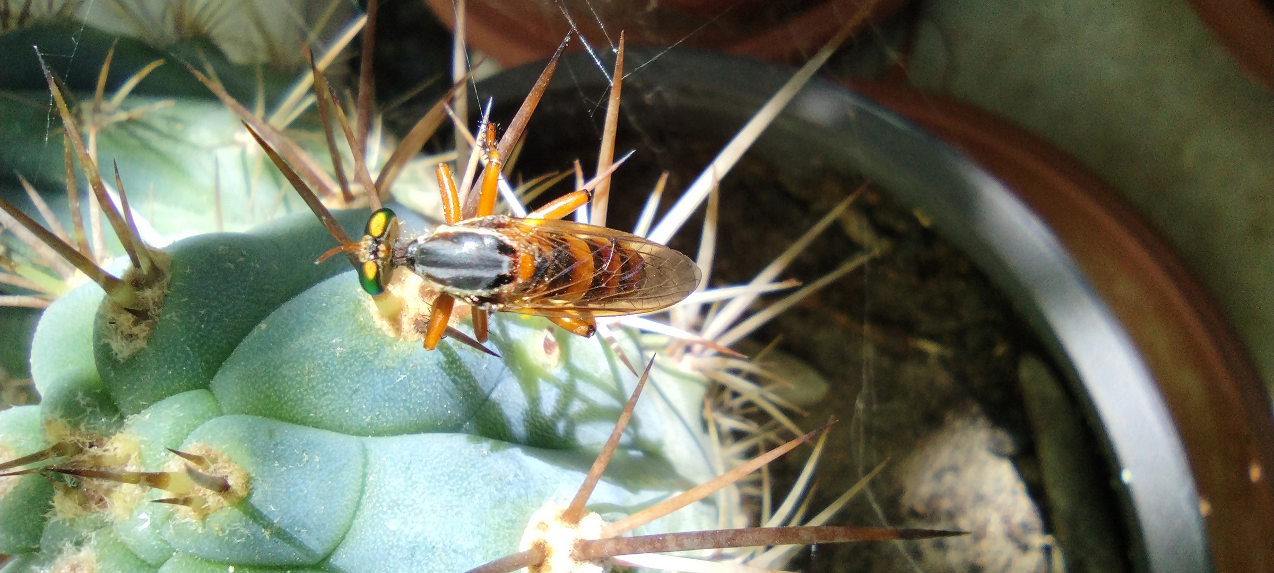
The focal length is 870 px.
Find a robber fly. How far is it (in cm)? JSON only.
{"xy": [525, 262], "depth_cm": 4.8}
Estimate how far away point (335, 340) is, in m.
0.04
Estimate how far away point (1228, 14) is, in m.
0.06
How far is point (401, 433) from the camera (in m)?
0.04
